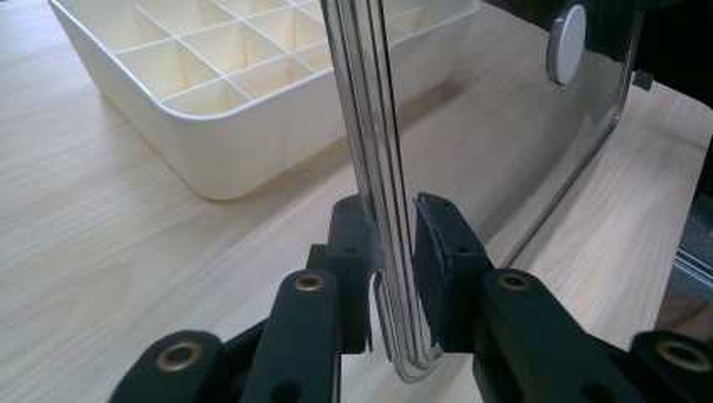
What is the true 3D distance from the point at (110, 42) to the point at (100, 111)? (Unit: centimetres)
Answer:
6.1 centimetres.
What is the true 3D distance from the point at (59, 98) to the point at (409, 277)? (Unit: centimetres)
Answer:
32.5 centimetres.
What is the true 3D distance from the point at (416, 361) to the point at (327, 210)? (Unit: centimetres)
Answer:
15.0 centimetres.
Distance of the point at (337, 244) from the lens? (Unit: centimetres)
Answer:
8.1 centimetres.
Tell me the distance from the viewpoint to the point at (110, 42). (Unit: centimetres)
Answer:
29.4 centimetres.
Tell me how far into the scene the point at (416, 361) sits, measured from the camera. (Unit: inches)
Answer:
4.5 inches.
